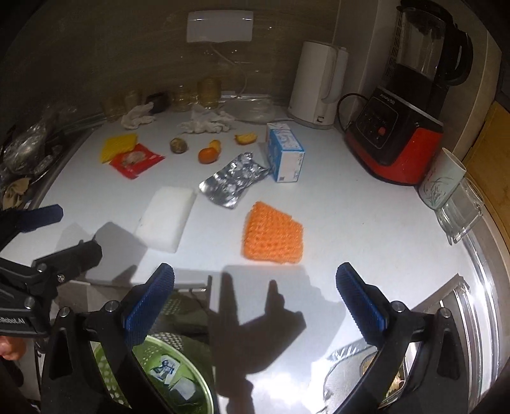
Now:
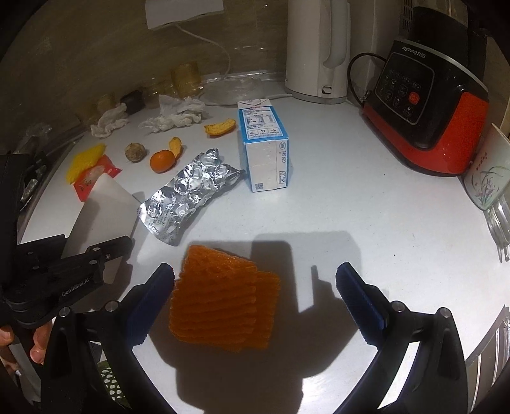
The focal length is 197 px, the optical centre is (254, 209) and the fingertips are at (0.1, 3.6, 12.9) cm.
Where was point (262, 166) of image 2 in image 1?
[286, 166]
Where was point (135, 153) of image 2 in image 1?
[181, 146]
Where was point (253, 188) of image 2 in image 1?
[277, 179]
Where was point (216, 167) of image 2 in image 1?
[250, 164]
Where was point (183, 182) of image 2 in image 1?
[230, 171]
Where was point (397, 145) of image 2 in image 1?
[366, 161]
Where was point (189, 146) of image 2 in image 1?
[224, 148]
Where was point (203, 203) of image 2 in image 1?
[247, 185]
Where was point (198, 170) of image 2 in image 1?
[240, 164]
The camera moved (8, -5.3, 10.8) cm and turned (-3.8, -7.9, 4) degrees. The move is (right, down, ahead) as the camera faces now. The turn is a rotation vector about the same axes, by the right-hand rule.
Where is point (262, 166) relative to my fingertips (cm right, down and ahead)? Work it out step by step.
Match in image 1: (286, 166)
Lens distortion: small
Without the rotation = (286, 166) rotated by (3.8, 7.9, -4) degrees = (312, 147)
Shift in x = 312 - 262 = 50 px
Pixels from centre = 312 - 254 = 58 px
Depth = (focal length · move right - pixels from centre · move ahead) / shift = (197 · 8 - 58 · 10.8) / 50 = (1576 - 626.4) / 50 = 949.6 / 50 = 19.0 cm
Right of the camera = (x - centre x) · depth / focal length = (262 - 254) · 19.0 / 197 = 0.8 cm
Down from the camera = (y - centre y) · depth / focal length = (166 - 209) · 19.0 / 197 = -4.1 cm
From the fingertips = (right, down, depth) - fingertips = (0.8, -4.1, 19.0) - (0.1, 3.6, 12.9) = (0.7, -7.7, 6.1) cm
Between the fingers? no
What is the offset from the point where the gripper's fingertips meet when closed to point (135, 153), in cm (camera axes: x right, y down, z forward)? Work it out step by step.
Match in image 1: (181, 146)
Lens distortion: too large to triangulate
Depth ≈ 25.6 cm
Right of the camera ≈ -18.3 cm
Down from the camera ≈ -8.7 cm
From the fingertips = (right, down, depth) - fingertips = (-18.3, -8.7, 25.6) - (0.1, 3.6, 12.9) = (-18.4, -12.3, 12.7) cm
Between the fingers? no
